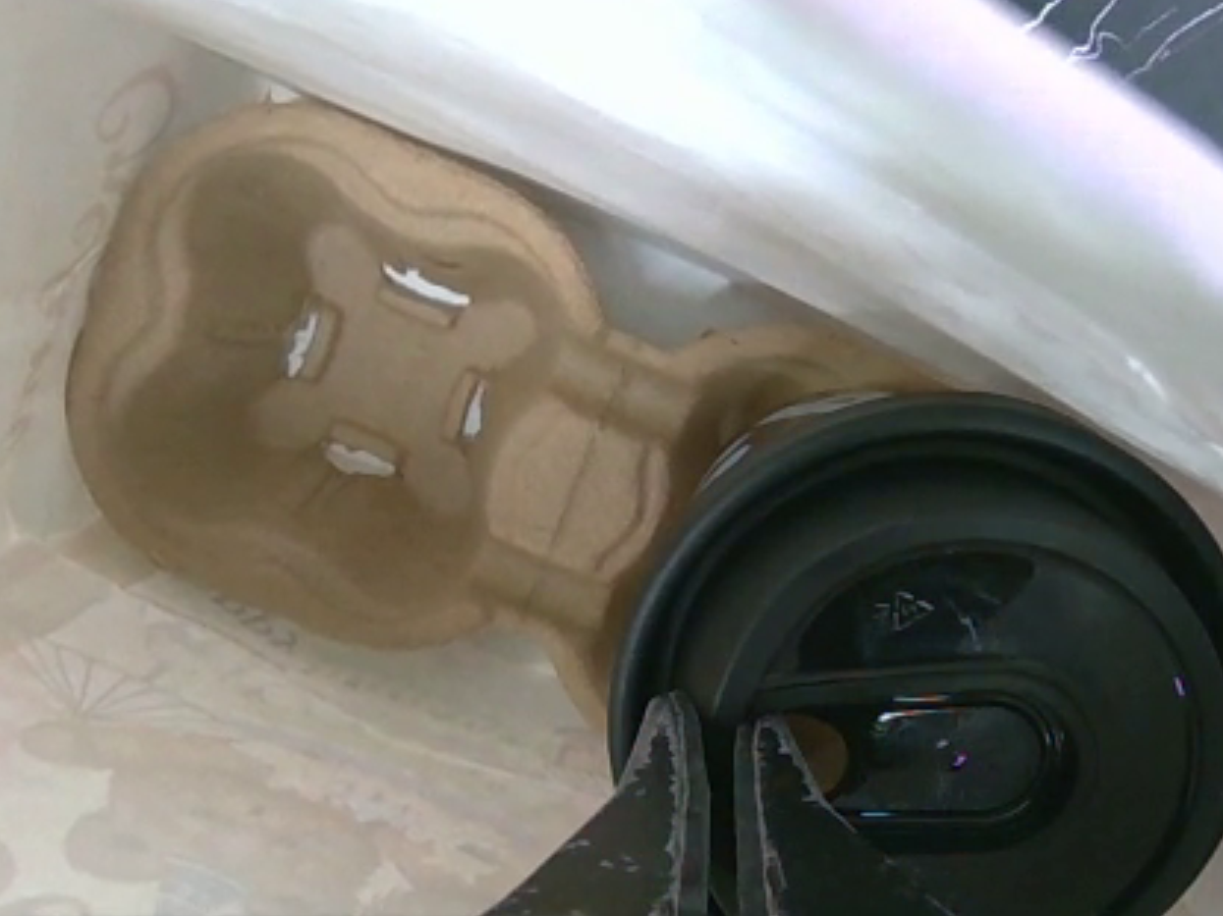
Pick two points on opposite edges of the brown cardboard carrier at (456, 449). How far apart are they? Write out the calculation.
Real span ≈ 10.6 cm
Opposite edges: (369, 644), (557, 224)
Apparent span = √((557 - 369)² + (644 - 224)²) = 460 px
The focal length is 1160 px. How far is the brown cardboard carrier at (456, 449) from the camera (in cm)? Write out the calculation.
Distance = focal length · real span / apparent span = 1160 · 10.6 / 460 = 26.7 cm
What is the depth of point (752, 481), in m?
0.146
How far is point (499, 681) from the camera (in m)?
0.285
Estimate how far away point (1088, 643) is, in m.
0.146
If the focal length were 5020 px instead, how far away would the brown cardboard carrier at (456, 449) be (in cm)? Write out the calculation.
Distance = focal length · real span / apparent span = 5020 · 10.6 / 460 = 115.7 cm
